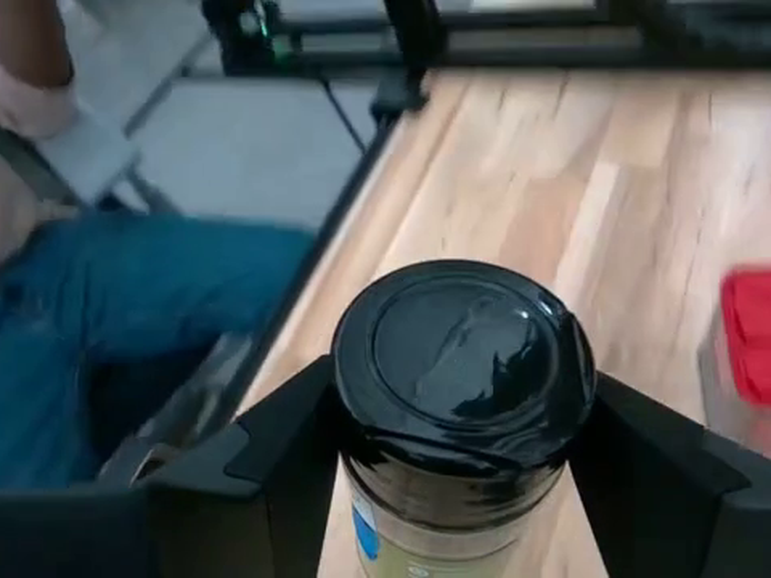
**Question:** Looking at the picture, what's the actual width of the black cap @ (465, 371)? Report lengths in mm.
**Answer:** About 40 mm.

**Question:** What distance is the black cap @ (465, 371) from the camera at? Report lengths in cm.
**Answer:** About 8.1 cm.

